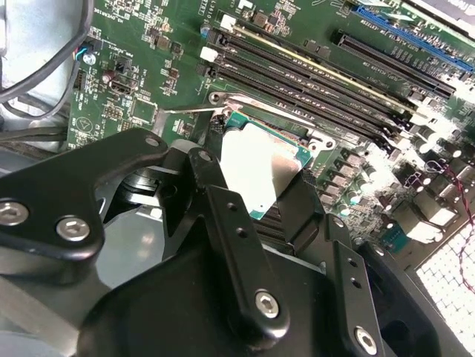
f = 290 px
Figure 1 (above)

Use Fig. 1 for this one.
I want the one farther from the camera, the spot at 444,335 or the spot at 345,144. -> The spot at 345,144 is the farther one.
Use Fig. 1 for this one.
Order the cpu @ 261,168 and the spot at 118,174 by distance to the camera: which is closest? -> The spot at 118,174, by the look of it.
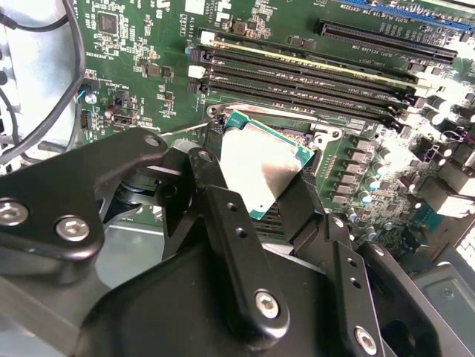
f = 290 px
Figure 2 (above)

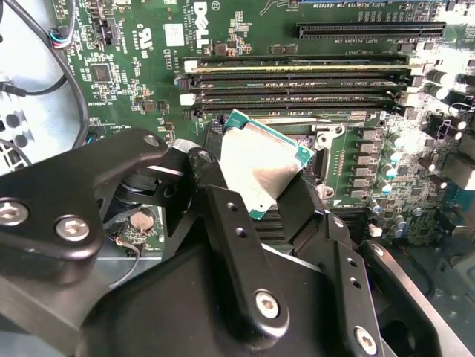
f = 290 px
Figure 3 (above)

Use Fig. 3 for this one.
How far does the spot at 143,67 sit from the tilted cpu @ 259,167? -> They're about 114mm apart.
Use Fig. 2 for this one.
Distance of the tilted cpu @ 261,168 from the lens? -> About 141mm.
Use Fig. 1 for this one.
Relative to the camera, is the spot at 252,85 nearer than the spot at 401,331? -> no
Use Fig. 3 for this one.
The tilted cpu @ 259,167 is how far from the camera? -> 145mm.
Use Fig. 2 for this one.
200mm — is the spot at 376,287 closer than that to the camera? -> yes
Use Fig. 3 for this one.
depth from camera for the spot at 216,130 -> 146mm.
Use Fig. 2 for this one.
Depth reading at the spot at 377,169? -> Roughly 231mm.
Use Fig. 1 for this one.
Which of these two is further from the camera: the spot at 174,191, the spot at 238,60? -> Probably the spot at 238,60.
